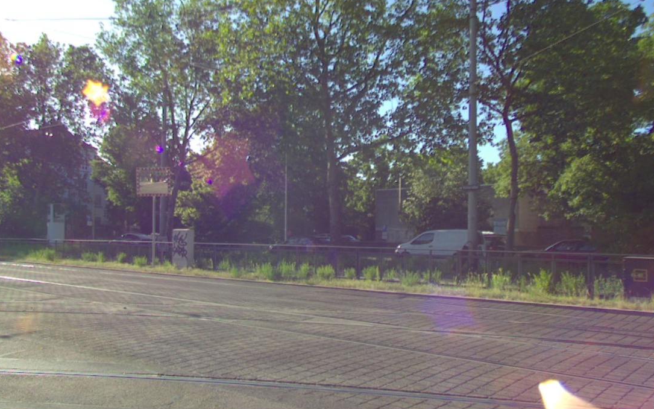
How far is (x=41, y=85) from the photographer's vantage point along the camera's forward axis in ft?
150

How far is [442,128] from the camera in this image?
103ft

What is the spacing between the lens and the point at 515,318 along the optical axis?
10.3 meters

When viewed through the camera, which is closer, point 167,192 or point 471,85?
point 167,192

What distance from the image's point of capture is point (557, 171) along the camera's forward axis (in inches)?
1552

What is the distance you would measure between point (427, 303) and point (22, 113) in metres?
43.1

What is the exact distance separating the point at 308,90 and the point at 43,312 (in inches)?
883

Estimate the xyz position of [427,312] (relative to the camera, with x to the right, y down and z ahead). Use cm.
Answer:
(173, 186, 1087)

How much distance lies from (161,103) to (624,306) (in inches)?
1306

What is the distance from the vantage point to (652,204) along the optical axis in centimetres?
2016

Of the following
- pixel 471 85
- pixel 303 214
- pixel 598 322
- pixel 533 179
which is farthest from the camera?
pixel 303 214

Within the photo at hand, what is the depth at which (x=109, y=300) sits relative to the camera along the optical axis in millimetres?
12176

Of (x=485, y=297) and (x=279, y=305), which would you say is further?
(x=485, y=297)

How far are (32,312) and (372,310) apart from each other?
6.17m

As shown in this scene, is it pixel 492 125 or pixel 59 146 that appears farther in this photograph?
pixel 59 146

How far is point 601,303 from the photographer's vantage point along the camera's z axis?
11615 mm

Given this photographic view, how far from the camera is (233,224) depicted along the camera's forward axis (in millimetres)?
30835

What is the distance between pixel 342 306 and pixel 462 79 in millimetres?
15924

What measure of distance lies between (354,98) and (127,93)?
14.4m

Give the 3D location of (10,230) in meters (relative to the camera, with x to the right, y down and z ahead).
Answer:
(-26.41, 2.12, 47.60)

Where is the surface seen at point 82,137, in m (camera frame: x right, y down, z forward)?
(-20.96, -5.62, 49.66)

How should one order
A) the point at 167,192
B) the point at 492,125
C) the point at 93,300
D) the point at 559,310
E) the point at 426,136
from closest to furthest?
the point at 559,310 < the point at 93,300 < the point at 167,192 < the point at 492,125 < the point at 426,136

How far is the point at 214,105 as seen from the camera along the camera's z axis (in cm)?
3599
